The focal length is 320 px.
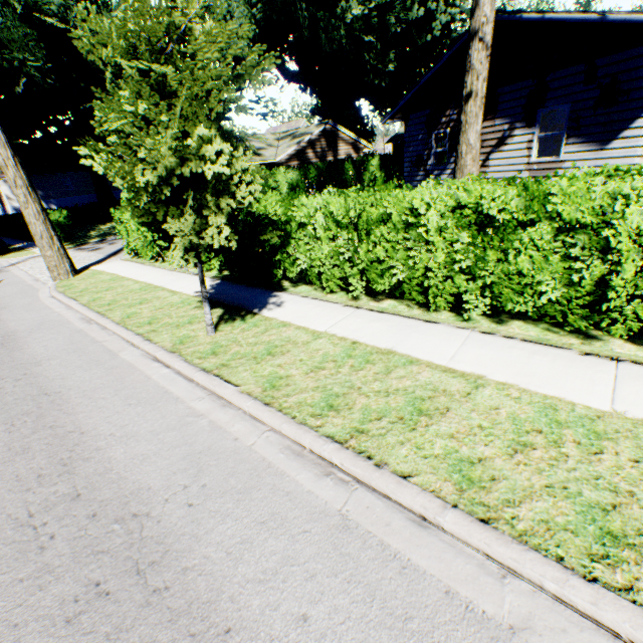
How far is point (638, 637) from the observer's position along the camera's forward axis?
1.91m

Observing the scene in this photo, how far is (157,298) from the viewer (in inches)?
351

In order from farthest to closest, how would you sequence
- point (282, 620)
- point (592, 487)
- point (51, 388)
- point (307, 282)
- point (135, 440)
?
point (307, 282) > point (51, 388) > point (135, 440) > point (592, 487) > point (282, 620)

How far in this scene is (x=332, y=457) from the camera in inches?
133

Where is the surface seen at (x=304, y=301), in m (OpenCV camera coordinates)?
(-0.38, -0.45, 7.32)

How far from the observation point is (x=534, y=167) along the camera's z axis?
11328 mm

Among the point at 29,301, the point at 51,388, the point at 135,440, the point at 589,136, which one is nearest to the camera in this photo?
the point at 135,440

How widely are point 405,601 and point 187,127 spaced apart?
17.3 feet

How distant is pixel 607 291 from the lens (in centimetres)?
433

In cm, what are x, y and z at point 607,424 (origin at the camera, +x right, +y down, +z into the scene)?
(290, 104, 326)

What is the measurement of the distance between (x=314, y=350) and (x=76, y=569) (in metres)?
3.65

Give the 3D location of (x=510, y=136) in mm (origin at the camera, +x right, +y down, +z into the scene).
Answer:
(6931, -6784, 11766)

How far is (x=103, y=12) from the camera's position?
3116 centimetres

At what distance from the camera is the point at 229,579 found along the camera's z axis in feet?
8.34

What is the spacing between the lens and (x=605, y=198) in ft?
13.4

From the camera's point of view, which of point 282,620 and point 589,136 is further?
point 589,136

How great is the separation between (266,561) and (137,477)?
1864mm

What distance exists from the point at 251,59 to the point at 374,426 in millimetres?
4847

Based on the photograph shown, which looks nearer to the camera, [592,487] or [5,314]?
[592,487]

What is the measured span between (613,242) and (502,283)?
1347mm

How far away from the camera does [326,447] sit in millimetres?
3461

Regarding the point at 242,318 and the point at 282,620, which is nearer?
the point at 282,620

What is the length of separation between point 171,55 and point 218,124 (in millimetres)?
943
